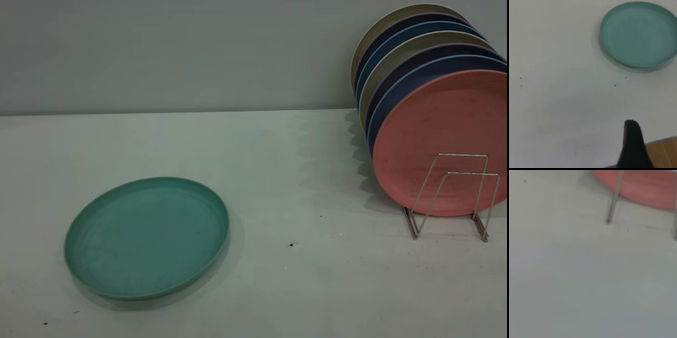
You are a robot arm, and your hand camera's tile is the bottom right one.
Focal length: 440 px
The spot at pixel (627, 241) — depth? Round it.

52 centimetres

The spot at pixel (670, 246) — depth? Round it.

52 centimetres

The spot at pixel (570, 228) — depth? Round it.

54 centimetres

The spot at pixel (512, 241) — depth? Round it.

52 centimetres

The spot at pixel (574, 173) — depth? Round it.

59 centimetres

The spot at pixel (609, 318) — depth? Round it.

46 centimetres

